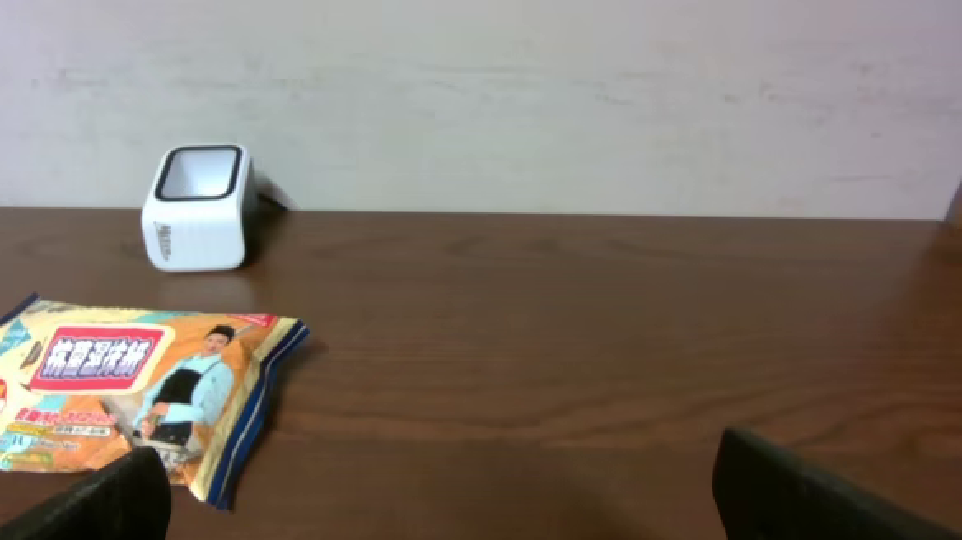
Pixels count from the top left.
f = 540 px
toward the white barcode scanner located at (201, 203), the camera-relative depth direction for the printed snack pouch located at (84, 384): farther
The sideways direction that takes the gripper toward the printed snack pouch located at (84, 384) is left.
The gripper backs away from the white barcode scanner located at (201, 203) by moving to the right.
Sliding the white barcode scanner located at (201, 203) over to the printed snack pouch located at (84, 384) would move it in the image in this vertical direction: down.
